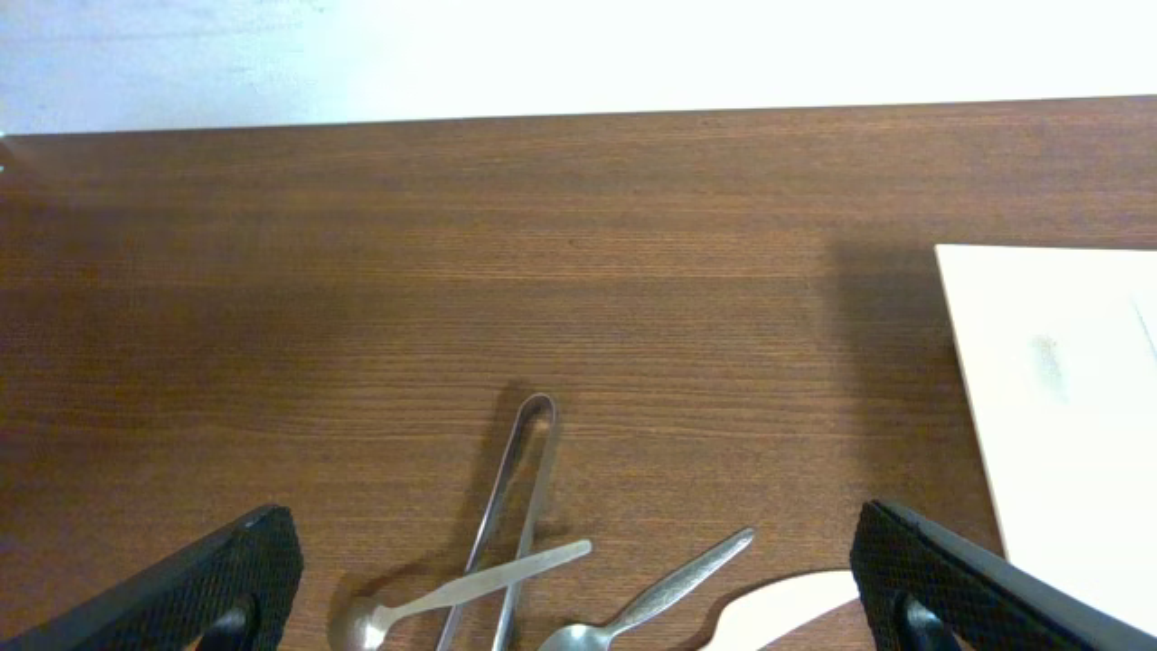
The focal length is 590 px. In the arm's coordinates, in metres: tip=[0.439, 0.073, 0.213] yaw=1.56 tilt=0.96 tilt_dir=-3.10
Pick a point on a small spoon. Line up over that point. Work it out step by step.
Small spoon: at (680, 581)
Going straight down, the gripper lands at: (612, 610)
Error right in the image: about 0.034 m
Error up in the image: about 0.012 m
Image right, in the arm's axes = (cos(yaw), sin(yaw)) = (cos(1.56), sin(1.56)) = (0.011, 1.000)
Image up, in the arm's axes = (-sin(yaw), cos(yaw)) = (-1.000, 0.011)
Move = error right * image right + error up * image up = 0.034 * (0.011, 1.000) + 0.012 * (-1.000, 0.011) = (-0.012, 0.034) m
Goal = tip + move = (0.439, 0.073) + (-0.012, 0.034) = (0.427, 0.107) m
Distance to move = sqrt((-0.012)^2 + 0.034^2) = 0.036 m
Lined up before the move (within 0.02 m)? 0.036 >= 0.02, so no
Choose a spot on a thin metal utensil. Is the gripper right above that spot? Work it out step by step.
Thin metal utensil: at (539, 404)
Going straight down, the gripper lands at: (612, 610)
Error right in the image: about -0.040 m
Error up in the image: about 0.108 m
Image right, in the arm's axes = (cos(yaw), sin(yaw)) = (cos(1.56), sin(1.56)) = (0.011, 1.000)
Image up, in the arm's axes = (-sin(yaw), cos(yaw)) = (-1.000, 0.011)
Move = error right * image right + error up * image up = -0.040 * (0.011, 1.000) + 0.108 * (-1.000, 0.011) = (-0.108, -0.039) m
Goal = tip + move = (0.439, 0.073) + (-0.108, -0.039) = (0.331, 0.034) m
Distance to move = sqrt((-0.108)^2 + (-0.039)^2) = 0.115 m
Lined up (within 0.02 m)? 0.115 >= 0.02, so no
